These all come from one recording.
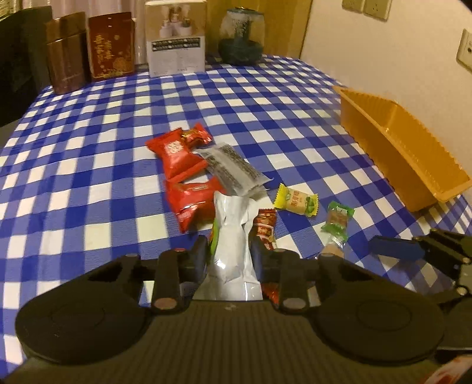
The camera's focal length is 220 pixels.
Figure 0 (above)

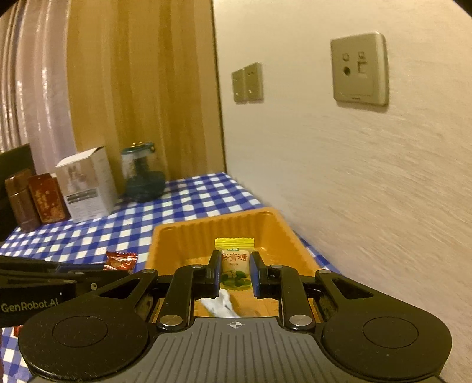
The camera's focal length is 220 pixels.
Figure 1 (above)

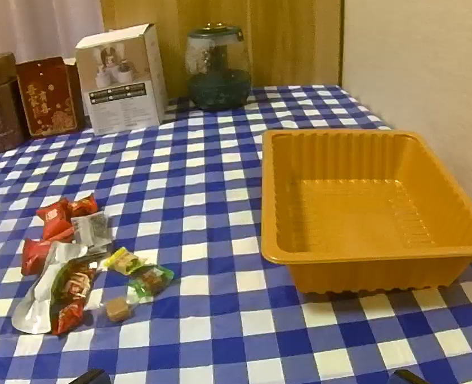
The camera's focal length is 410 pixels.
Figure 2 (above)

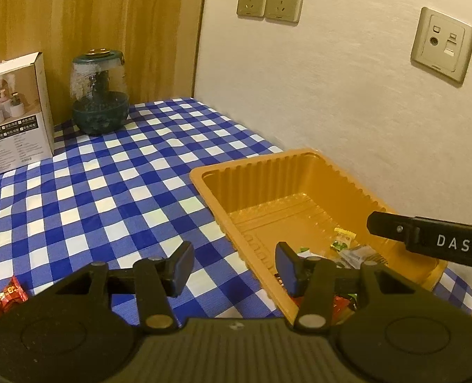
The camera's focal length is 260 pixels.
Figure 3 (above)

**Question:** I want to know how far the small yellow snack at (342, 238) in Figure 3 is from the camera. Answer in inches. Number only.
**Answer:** 12.8

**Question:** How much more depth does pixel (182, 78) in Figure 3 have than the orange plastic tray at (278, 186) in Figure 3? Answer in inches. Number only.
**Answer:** 10.8

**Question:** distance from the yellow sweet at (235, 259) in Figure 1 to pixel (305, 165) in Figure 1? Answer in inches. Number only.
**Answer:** 10.6

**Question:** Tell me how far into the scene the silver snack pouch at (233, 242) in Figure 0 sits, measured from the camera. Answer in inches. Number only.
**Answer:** 5.7

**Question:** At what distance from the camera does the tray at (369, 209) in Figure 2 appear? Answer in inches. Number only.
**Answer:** 19.7

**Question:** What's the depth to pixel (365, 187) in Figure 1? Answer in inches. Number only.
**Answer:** 9.5

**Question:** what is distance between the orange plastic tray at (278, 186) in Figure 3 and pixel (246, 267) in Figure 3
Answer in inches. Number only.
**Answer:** 5.6

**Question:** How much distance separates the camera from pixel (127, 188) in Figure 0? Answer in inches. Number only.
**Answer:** 8.8

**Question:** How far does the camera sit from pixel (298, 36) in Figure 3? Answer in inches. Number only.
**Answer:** 15.8

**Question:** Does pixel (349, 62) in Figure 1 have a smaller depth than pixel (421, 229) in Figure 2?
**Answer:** yes

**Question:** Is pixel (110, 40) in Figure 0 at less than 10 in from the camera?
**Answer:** no

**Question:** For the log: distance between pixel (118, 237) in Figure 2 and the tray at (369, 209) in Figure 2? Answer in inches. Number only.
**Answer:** 12.1

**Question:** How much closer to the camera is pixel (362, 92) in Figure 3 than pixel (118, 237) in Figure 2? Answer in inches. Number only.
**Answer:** 5.4

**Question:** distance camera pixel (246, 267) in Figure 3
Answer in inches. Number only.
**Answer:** 11.2

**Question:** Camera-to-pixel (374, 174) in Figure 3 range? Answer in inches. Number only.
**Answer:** 15.1

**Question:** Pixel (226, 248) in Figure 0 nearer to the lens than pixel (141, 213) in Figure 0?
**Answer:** yes

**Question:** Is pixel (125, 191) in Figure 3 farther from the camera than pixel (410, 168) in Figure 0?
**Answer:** yes

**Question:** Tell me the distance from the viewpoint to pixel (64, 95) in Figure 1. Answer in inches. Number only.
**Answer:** 42.1

